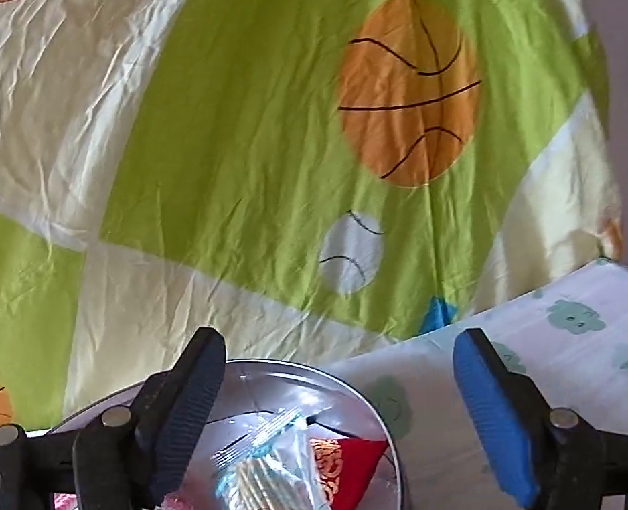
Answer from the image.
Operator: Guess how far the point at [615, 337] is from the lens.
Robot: The range from the camera to the point at [615, 337] is 264 mm.
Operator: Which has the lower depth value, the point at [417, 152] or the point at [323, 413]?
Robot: Between the point at [417, 152] and the point at [323, 413], the one closer to the camera is the point at [323, 413].
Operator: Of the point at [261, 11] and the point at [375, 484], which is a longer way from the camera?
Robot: Comparing how far the point at [261, 11] and the point at [375, 484] are from the camera, the farther is the point at [261, 11].
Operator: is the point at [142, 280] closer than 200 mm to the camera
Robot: No
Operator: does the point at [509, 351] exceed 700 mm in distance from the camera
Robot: No
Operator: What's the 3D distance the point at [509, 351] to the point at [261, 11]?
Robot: A string stretched from the point at [509, 351] to the point at [261, 11] would measure 349 mm.
